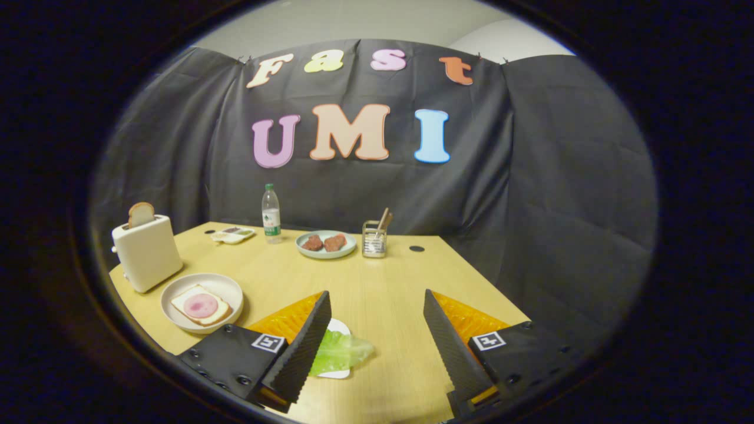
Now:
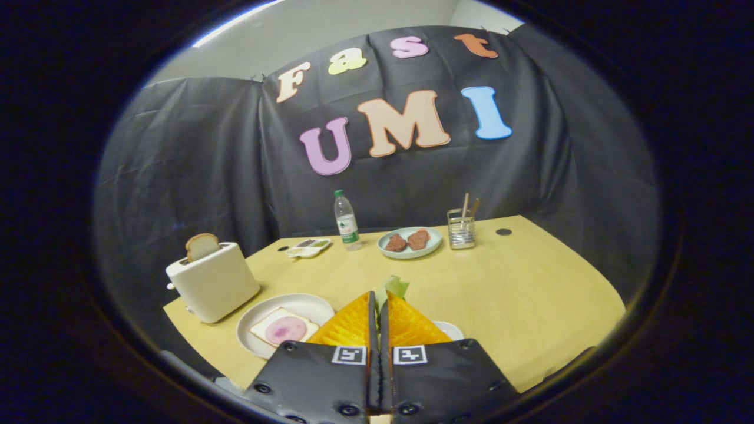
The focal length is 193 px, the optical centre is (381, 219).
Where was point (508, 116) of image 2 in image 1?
[450, 144]
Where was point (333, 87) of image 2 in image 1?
[300, 84]
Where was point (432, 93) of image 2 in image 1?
[387, 109]
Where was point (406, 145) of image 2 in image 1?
[346, 153]
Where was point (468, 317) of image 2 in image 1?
[362, 319]
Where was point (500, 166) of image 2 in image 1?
[429, 187]
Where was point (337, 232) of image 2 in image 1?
[261, 224]
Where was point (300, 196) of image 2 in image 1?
[236, 184]
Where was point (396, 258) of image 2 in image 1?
[310, 257]
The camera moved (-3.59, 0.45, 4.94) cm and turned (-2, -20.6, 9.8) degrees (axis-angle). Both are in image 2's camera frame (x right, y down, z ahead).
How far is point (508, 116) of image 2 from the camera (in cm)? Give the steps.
Match in image 1: (450, 144)
Lens distortion: too large to triangulate
Depth ≈ 61.5 cm
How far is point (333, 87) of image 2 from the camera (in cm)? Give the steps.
Match in image 1: (300, 84)
Lens distortion: too large to triangulate
Depth ≈ 81.5 cm
